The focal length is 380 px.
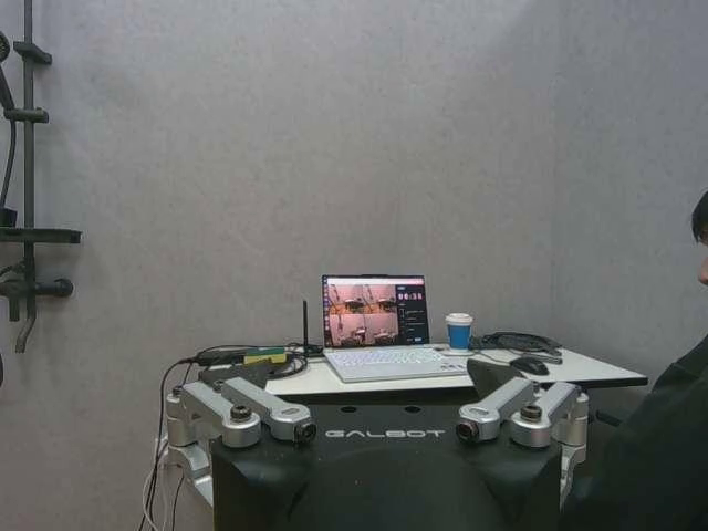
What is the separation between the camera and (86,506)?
111.9 cm

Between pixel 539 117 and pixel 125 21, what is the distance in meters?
1.385

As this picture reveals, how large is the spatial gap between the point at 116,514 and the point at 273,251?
92.6cm

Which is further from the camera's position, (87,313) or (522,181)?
(522,181)

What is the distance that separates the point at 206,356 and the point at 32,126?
0.814 meters

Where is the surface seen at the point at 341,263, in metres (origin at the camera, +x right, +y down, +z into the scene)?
(-0.033, -0.001, 1.235)

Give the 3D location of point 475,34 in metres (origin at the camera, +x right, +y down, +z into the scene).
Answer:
(0.429, -0.798, 1.311)

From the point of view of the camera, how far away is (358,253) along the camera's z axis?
4.081 feet

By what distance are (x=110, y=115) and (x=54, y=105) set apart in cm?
15.0

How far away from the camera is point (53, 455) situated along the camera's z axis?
110.3 centimetres

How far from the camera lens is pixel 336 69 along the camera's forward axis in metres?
1.227

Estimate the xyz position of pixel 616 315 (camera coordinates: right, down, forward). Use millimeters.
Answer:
(776, 152, 1103)

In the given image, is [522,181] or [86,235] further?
[522,181]

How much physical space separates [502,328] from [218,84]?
123.3cm

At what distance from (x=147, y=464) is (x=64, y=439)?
0.807 feet

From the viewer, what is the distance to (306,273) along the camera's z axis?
1217mm

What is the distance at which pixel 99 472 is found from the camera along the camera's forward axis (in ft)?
3.685

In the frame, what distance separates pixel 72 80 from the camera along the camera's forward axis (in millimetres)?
1100

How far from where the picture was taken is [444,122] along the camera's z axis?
4.249 ft

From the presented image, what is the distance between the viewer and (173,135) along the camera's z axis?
114.7 centimetres
